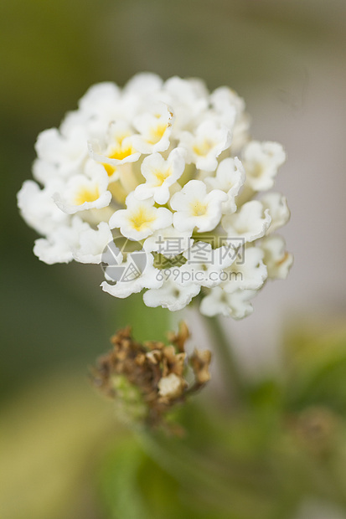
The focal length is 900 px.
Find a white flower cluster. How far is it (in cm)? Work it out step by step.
Position in the image: (163, 192)
Edge pixels: (40, 136), (291, 257)
Apparent size = sqrt((291 - 40)^2 + (257 - 136)^2) = 279 px
True size: about 3.1 cm
Distance = focal length * true size / apparent size = 900 * 3.1 / 279 = 10.0 cm
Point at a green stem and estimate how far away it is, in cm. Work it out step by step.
Position in the image: (226, 361)
Edge pixels: (212, 317), (240, 403)
Apparent size = sqrt((240 - 212)^2 + (403 - 317)^2) = 90 px
True size: about 1.2 cm
Distance = focal length * true size / apparent size = 900 * 1.2 / 90 = 12.0 cm
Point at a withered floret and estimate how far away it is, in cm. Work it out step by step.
Position in the image: (150, 374)
Edge pixels: (93, 382), (209, 365)
Apparent size = sqrt((209 - 93)^2 + (382 - 365)^2) = 117 px
True size: about 1.3 cm
Distance = focal length * true size / apparent size = 900 * 1.3 / 117 = 10.0 cm
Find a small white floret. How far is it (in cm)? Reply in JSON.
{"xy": [140, 218], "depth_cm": 9.8}
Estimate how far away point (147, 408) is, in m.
0.10
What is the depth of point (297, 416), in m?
0.14
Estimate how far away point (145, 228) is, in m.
0.10
